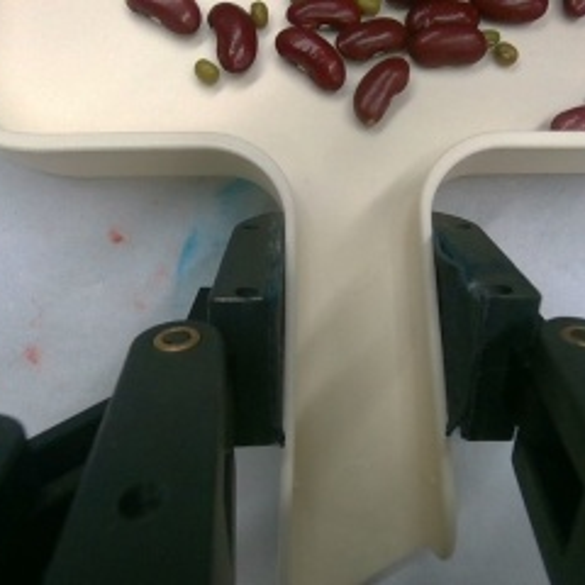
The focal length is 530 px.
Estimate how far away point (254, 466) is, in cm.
9.3
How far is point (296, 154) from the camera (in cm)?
10.6
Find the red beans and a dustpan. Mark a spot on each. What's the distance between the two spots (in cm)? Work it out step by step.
Red beans: at (381, 91), depth ≈ 10.4 cm
Dustpan: at (54, 84), depth ≈ 10.7 cm
Offset in the image plane ≈ 6.6 cm
Depth offset = 10.7 - 10.4 = 0.3 cm
Distance = √(offset in the image plane² + depth offset²) = √(6.6² + 0.3²) = 6.6 cm
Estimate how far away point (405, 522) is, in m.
0.089
